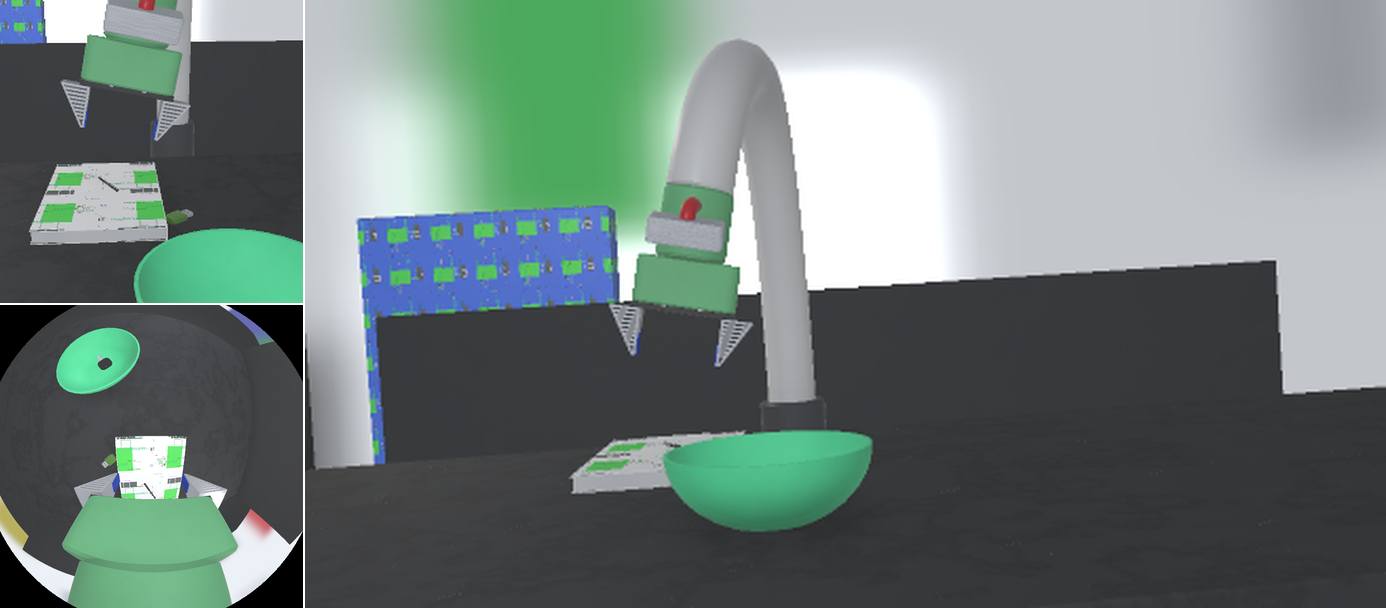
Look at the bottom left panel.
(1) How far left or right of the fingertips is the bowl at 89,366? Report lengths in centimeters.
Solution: 13.2 centimeters left
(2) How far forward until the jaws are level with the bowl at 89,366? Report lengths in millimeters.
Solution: 93 millimeters
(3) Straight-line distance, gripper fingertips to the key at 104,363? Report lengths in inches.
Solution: 9.4 inches
